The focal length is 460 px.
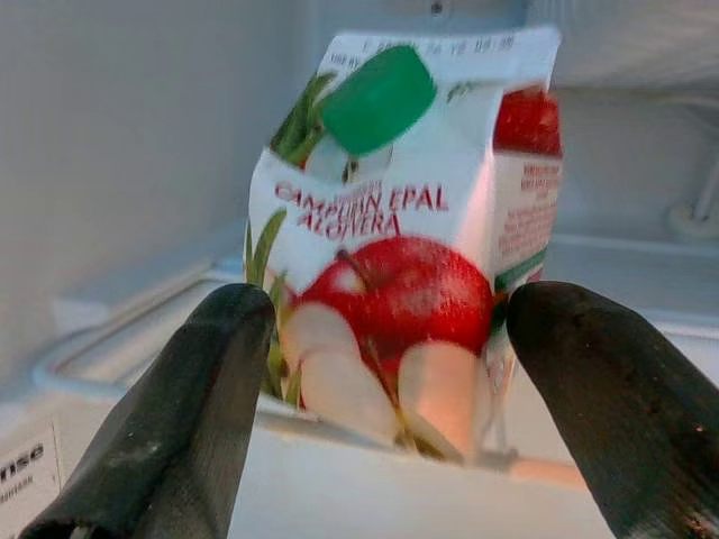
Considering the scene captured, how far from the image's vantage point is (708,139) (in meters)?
0.251

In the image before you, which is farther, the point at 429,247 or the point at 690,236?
the point at 690,236

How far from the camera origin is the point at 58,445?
155 millimetres

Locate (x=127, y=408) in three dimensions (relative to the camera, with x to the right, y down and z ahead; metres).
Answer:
(-0.032, 0.020, 0.062)

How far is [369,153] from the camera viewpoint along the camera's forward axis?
0.349 ft

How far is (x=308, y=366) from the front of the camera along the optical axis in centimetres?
10.7

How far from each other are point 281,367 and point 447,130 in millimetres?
68

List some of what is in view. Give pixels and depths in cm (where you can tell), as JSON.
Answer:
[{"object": "low white rail", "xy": [372, 472]}, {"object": "juice carton", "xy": [409, 225], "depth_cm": 9.5}]

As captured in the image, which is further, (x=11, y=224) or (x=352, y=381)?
(x=11, y=224)

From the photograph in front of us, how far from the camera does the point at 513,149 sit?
9.8cm

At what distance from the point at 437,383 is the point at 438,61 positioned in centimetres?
7.7

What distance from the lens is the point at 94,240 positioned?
16.5cm

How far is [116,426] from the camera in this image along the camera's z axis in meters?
0.060

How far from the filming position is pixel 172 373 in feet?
0.216

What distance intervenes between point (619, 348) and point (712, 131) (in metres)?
0.253

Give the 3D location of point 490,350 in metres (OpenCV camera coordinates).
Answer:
(0.028, 0.019, 0.097)

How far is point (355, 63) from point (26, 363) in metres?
0.137
